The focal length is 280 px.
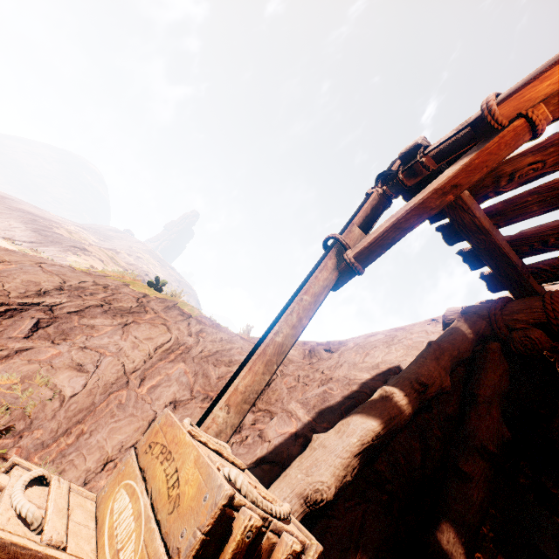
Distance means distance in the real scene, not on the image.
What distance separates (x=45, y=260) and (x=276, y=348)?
14.2 feet

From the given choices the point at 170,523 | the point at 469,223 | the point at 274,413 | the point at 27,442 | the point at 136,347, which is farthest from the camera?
the point at 274,413

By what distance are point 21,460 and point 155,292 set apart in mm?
4049

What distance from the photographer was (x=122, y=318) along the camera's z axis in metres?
4.13

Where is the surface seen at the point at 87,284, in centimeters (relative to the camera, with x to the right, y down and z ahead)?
(-303, 8, 441)

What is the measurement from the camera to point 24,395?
2.60 metres

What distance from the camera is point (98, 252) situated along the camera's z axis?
49.3m

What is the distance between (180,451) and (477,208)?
3.58 meters

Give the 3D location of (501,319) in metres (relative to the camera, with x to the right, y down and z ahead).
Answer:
(2.75, 0.49, 3.46)

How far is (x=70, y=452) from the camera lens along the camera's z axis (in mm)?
2582

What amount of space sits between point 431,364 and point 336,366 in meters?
2.60

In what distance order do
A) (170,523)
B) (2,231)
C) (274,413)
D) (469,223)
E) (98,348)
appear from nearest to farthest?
1. (170,523)
2. (469,223)
3. (98,348)
4. (274,413)
5. (2,231)

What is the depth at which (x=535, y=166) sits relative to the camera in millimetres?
2592

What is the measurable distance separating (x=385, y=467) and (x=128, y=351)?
10.9 feet

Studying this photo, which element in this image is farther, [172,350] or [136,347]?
[172,350]

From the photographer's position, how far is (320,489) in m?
2.09

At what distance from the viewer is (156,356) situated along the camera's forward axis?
3930mm

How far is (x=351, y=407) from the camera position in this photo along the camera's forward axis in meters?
2.99

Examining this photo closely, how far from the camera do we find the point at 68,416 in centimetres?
274

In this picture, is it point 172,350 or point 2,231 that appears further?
point 2,231

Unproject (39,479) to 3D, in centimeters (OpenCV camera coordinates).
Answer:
(-135, 113, 157)

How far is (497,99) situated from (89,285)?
5450 millimetres

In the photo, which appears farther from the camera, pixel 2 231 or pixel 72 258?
pixel 2 231
